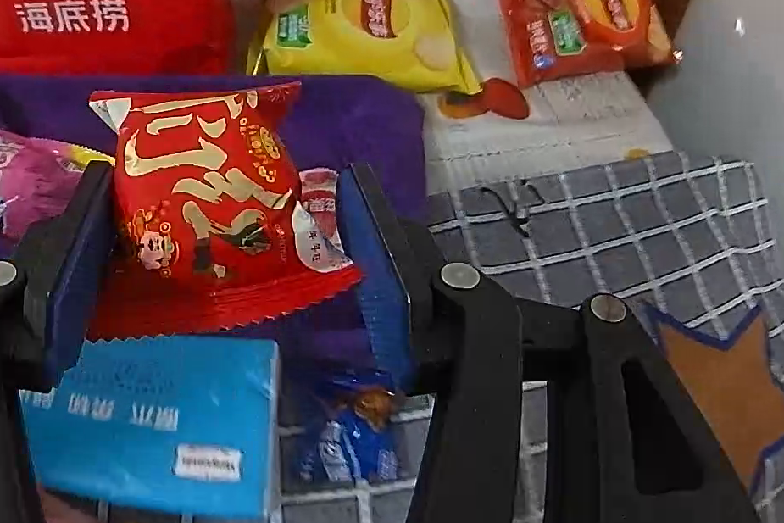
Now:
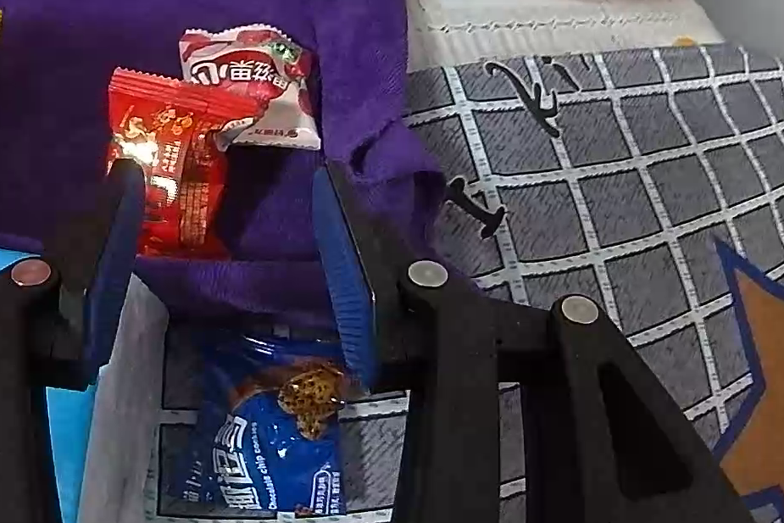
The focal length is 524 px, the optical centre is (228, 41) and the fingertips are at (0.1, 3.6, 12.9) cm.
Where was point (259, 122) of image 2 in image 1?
[330, 241]
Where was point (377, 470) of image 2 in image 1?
[415, 454]
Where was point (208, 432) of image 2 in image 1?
[314, 435]
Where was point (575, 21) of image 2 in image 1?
[548, 145]
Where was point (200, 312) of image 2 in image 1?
[302, 362]
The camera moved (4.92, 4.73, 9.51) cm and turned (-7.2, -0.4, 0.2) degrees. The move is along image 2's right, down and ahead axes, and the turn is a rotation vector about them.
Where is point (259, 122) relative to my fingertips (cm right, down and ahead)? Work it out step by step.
Match in image 1: (330, 241)
Lens distortion: too large to triangulate
Depth ≈ 19.8 cm
Right of the camera = (x - centre x) × depth / focal length = (259 - 228) × 19.8 / 524 = 1.2 cm
Down from the camera = (y - centre y) × depth / focal length = (122 - 41) × 19.8 / 524 = 3.1 cm
From the fingertips = (right, down, depth) - fingertips = (1.2, 3.1, 19.8) - (0.1, 3.6, 12.9) = (1.1, -0.5, 6.9) cm
Would closing now pinch that exact spot? no
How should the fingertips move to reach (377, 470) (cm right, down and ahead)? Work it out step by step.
Match in image 1: (415, 454)
Lens distortion: too large to triangulate
Depth ≈ 11.5 cm
Right of the camera ≈ 4.6 cm
Down from the camera ≈ 13.2 cm
From the fingertips = (right, down, depth) - fingertips = (4.6, 13.2, 11.5) - (0.1, 3.6, 12.9) = (4.5, 9.6, -1.4) cm
Would closing now pinch that exact spot? no
